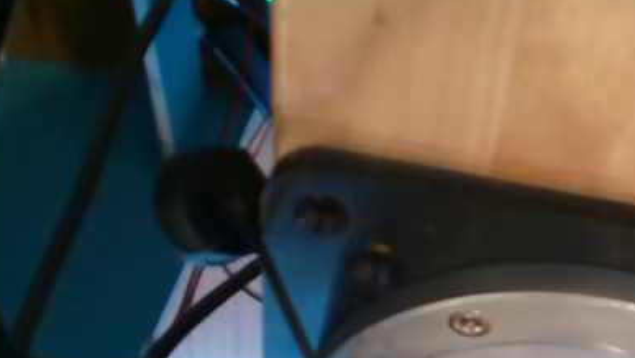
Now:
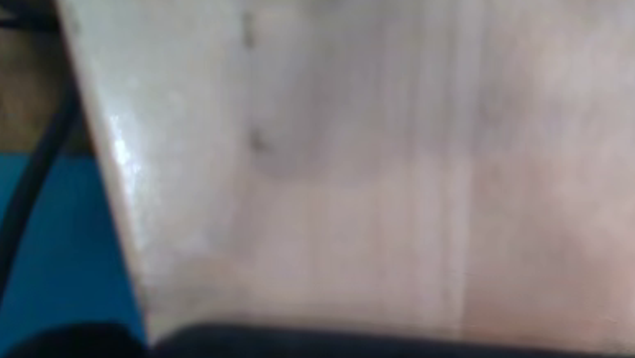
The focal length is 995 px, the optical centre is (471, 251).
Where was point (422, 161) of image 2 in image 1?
[482, 43]
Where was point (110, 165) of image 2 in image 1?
[280, 25]
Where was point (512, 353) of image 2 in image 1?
[523, 189]
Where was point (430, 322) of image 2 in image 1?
[470, 161]
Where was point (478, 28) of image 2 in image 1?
out of view
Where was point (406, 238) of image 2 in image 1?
[463, 97]
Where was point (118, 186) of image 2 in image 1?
[281, 40]
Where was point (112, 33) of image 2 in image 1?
out of view
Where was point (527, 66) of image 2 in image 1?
out of view
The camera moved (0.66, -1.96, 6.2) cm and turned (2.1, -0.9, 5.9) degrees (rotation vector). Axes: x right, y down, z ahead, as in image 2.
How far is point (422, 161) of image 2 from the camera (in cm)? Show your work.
Same point in image 1: (482, 43)
Lens distortion: small
Corrected for the turn = (482, 43) rotated by (-2.1, 0.9, -5.9) degrees = (478, 80)
Shift in y = 80 - 161 = -81 px
Pixels from centre = 80 - 251 = -171 px
Depth = (focal length * move down - pixels from centre * move ahead) / shift = (995 * (-1.96) - (-171) * 6.2) / (-81) = (-1950.2 - (-1060.2)) / (-81) = -890 / (-81) = 11.0 cm
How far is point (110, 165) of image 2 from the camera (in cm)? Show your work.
Same point in image 1: (280, 25)
Lens distortion: small
Corrected for the turn = (280, 25) rotated by (-2.1, 0.9, -5.9) degrees = (277, 83)
Shift in x = 277 - 110 = 167 px
Pixels from centre = 277 - 471 = -194 px
Depth = (focal length * move right - pixels from centre * move ahead) / shift = (995 * 0.66 - (-194) * 6.2) / 167 = (656.7 - (-1202.8)) / 167 = 1859.5 / 167 = 11.1 cm
